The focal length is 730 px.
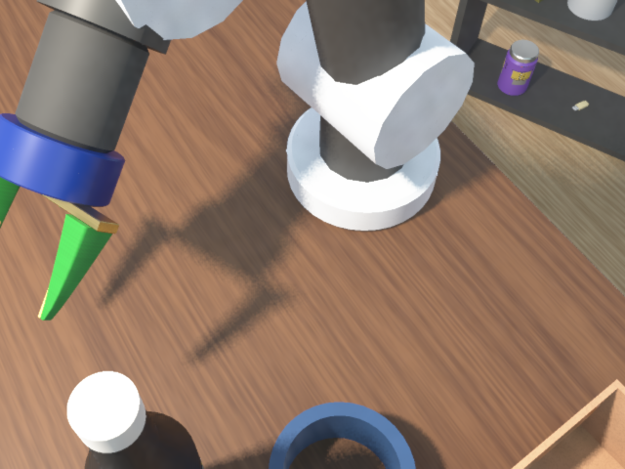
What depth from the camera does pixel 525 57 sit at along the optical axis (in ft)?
5.468

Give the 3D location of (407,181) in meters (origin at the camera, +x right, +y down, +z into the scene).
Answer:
(0.079, -0.044, 0.616)

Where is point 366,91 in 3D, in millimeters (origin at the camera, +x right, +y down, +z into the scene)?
(37, -99, 509)

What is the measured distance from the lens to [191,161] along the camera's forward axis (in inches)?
26.22

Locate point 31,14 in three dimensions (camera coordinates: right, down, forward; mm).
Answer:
(-301, -236, 770)

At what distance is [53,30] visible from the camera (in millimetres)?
397

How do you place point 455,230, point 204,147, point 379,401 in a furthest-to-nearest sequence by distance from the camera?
point 204,147
point 455,230
point 379,401

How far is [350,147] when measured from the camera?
580 millimetres

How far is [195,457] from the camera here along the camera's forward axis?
38.1 centimetres

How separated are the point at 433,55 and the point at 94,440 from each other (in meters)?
0.339

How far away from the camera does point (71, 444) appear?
52.2cm

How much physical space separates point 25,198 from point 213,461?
0.293 metres

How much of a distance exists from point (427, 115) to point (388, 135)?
0.042m

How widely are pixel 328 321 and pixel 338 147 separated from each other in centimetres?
14.0

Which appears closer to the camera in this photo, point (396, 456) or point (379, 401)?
point (396, 456)

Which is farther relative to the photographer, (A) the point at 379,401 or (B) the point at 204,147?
(B) the point at 204,147

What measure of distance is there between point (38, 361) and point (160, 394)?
0.331 ft

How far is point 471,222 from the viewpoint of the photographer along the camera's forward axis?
0.637 m

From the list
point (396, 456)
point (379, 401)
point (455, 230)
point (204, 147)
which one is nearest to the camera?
point (396, 456)

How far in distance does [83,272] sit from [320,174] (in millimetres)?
258

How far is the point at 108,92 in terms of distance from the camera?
40.5 cm

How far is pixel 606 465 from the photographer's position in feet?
1.719
